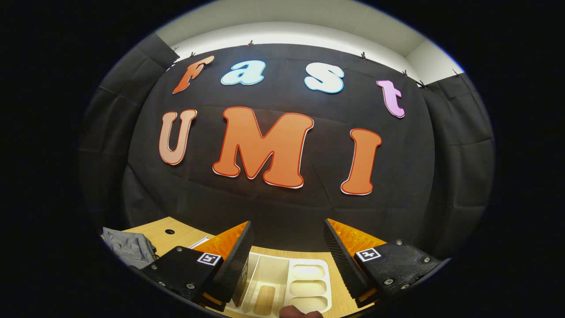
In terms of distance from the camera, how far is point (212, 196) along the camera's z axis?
0.54 meters

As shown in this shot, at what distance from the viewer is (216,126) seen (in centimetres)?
52.8

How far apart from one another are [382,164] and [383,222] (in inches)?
12.46

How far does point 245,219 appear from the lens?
534mm

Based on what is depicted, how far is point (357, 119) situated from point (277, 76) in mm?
412

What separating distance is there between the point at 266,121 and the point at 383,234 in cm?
81.6

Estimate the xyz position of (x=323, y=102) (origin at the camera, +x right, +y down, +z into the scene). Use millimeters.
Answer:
(162, -279, 515)

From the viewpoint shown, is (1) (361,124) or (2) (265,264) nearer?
(2) (265,264)

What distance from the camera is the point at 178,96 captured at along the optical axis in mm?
554

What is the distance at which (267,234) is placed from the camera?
0.54 meters

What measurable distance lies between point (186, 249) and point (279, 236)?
557mm

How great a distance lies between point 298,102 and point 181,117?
57.3 cm

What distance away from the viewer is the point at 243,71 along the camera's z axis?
545mm

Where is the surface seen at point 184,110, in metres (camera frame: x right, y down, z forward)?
(-0.506, -0.300, 0.544)

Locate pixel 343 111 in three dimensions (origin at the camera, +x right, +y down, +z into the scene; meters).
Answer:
(0.246, -0.238, 0.510)

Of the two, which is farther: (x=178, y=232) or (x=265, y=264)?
(x=178, y=232)

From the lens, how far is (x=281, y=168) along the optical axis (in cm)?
50.8

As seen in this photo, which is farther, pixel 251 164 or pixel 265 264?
pixel 251 164

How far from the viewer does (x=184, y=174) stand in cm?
54.7

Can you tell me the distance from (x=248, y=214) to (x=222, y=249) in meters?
0.49

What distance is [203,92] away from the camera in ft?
1.79
